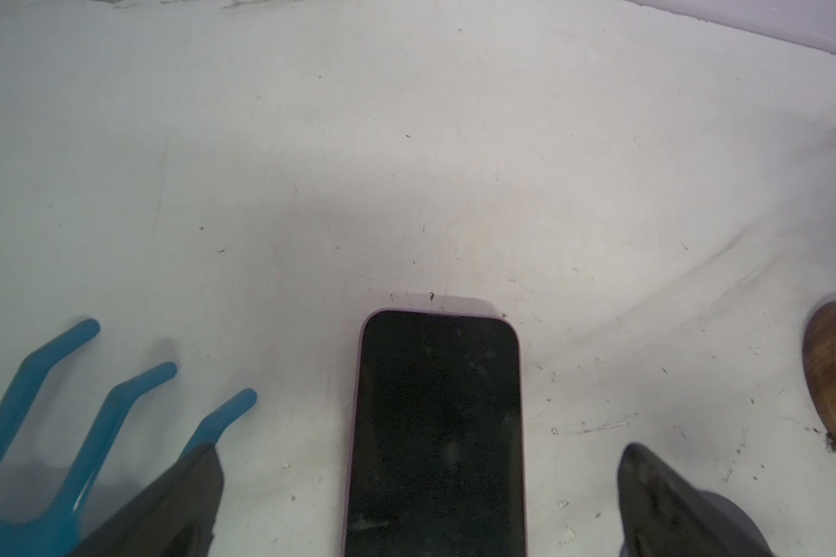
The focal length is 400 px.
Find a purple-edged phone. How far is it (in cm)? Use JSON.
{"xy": [435, 493], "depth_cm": 15.4}
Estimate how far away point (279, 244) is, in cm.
18.2
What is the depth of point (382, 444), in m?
0.155
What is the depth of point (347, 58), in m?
0.223
